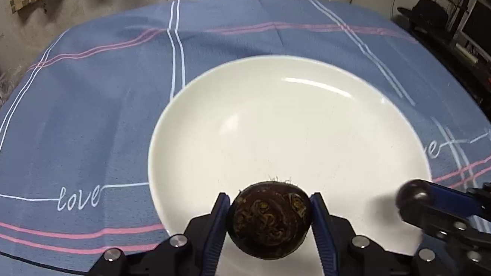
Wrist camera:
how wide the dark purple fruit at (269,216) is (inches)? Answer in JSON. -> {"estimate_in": 1.5}
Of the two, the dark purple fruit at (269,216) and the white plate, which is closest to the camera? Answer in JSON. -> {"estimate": "dark purple fruit"}
